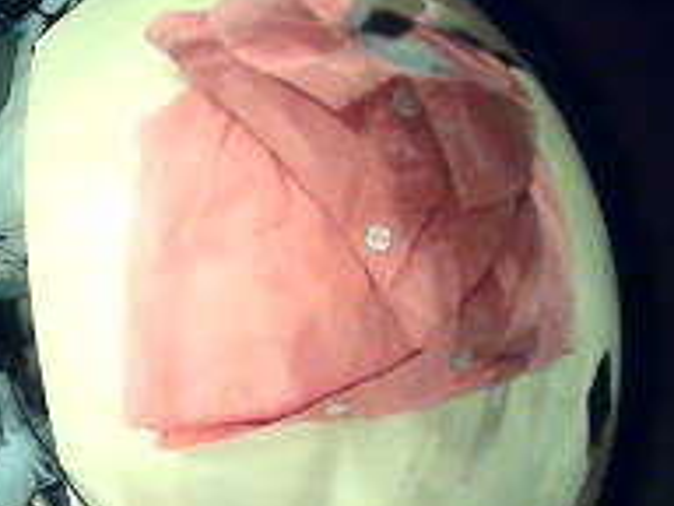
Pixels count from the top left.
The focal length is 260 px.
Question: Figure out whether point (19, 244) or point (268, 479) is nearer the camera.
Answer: point (268, 479)

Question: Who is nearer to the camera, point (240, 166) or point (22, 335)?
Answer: point (240, 166)

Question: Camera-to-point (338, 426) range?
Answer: 0.149m

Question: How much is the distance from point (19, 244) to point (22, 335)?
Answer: 0.663m

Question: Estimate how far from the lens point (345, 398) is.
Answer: 0.132m

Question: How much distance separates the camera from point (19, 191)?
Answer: 0.941m

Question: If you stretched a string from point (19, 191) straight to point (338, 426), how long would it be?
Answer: 2.189m

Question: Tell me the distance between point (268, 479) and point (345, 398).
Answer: 0.086m

